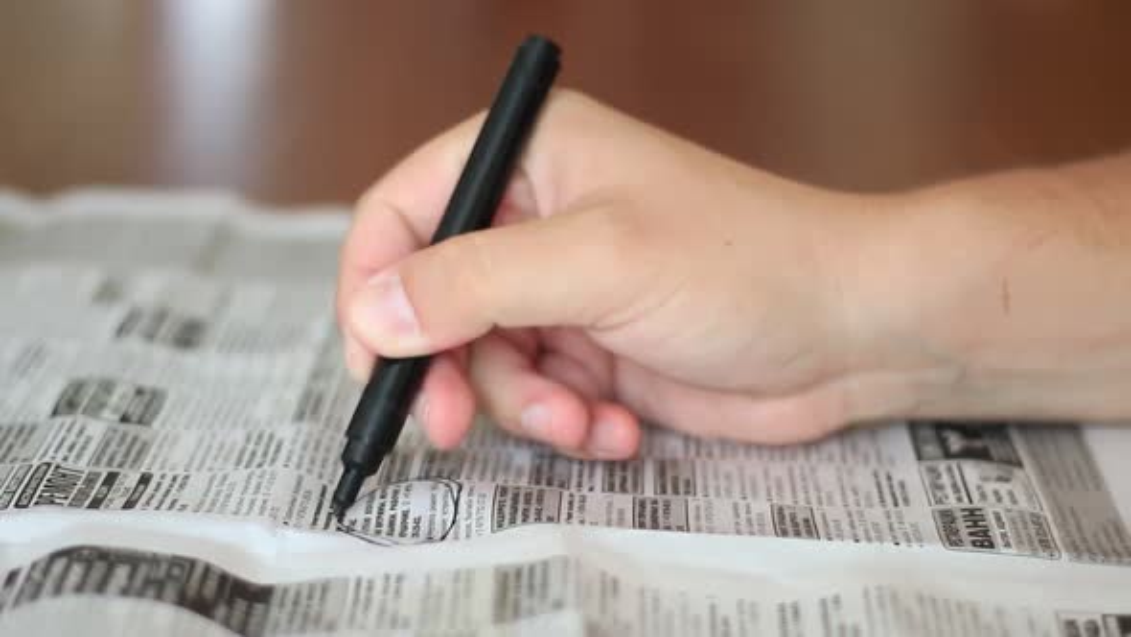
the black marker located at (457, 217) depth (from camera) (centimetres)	43.6
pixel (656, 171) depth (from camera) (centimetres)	43.2
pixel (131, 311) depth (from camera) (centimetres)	50.3
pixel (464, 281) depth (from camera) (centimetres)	41.5
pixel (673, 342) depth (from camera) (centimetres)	44.0
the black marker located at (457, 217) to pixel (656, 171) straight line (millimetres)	50
